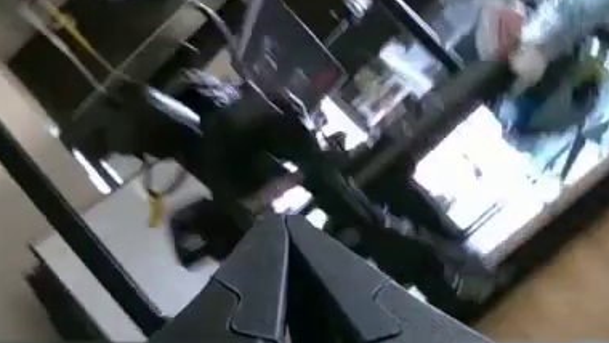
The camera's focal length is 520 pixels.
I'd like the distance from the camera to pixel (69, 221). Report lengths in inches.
From the lens, pixel (69, 221) is about 30.1 in away.
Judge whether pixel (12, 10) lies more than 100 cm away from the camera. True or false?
True.
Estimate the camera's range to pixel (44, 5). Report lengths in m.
From where the picture was taken, pixel (44, 5) is about 3.026 m away.
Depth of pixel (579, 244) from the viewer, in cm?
Pixel (579, 244) lies at roughly 72.7 cm from the camera.
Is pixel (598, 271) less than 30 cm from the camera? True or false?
False.
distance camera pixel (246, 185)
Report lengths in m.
Pixel (246, 185) lies at roughly 0.434 m from the camera.
